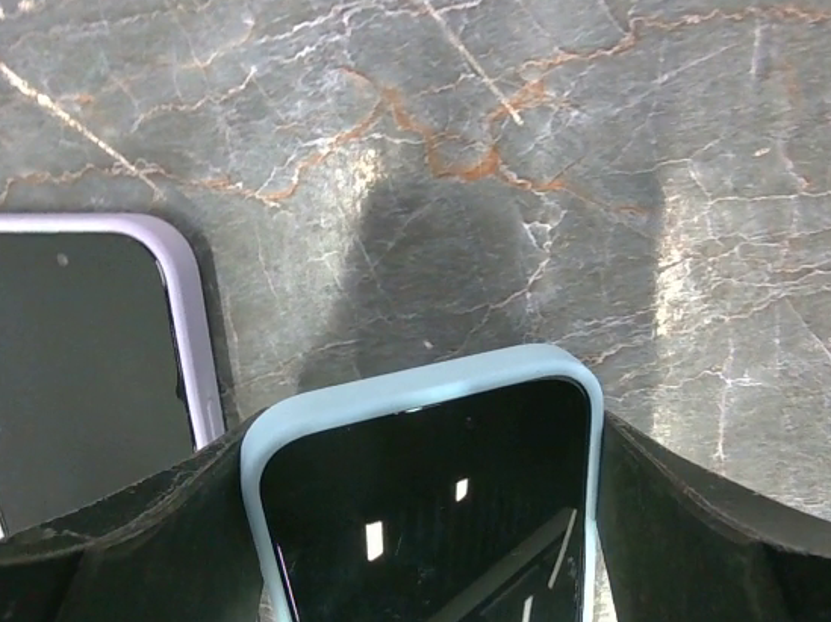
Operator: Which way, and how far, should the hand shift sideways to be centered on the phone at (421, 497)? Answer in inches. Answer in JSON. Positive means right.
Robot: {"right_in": -0.1}
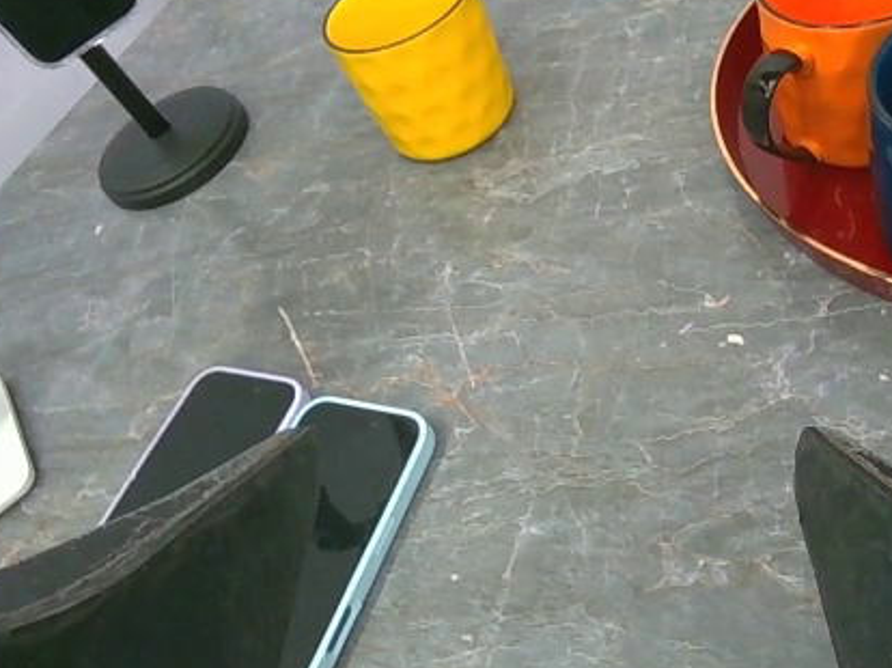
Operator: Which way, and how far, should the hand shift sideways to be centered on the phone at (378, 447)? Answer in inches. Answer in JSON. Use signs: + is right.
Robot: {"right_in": -3.2}
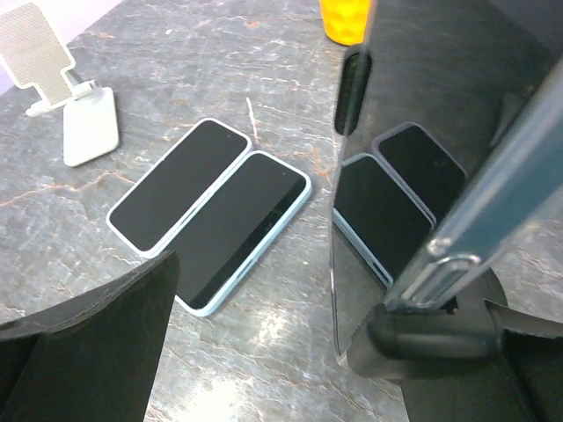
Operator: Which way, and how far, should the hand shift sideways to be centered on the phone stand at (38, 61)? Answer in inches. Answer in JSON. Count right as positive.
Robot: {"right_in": -9.6}
